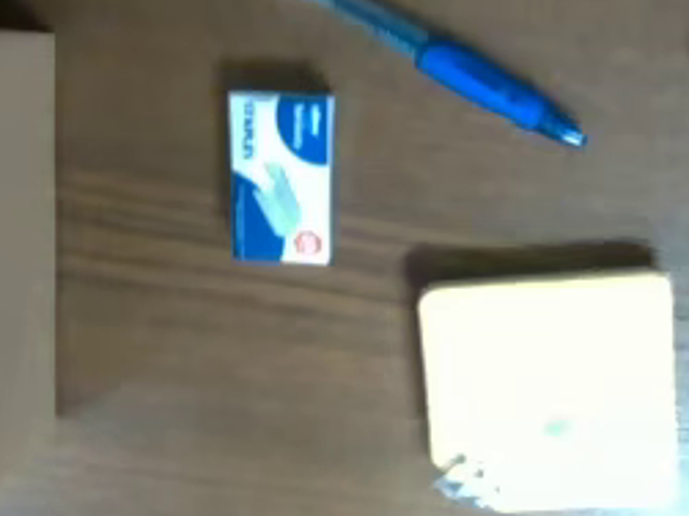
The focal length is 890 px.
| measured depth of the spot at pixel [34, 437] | 311 mm. |
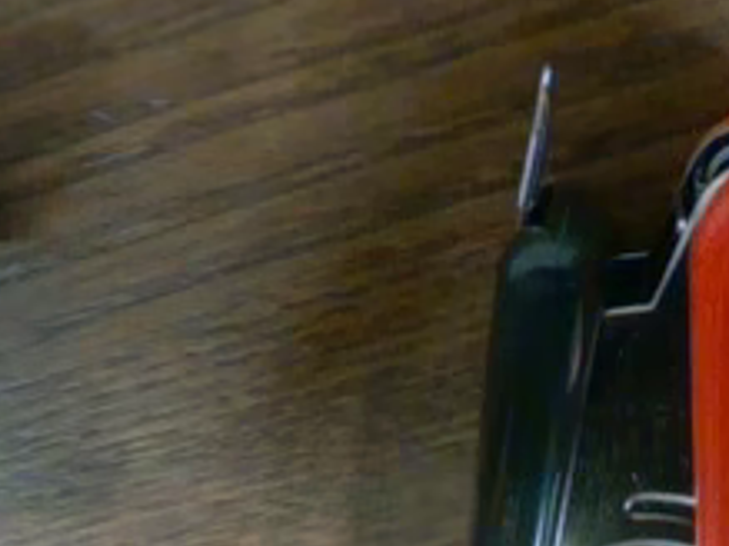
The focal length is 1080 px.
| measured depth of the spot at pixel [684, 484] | 83 mm. |
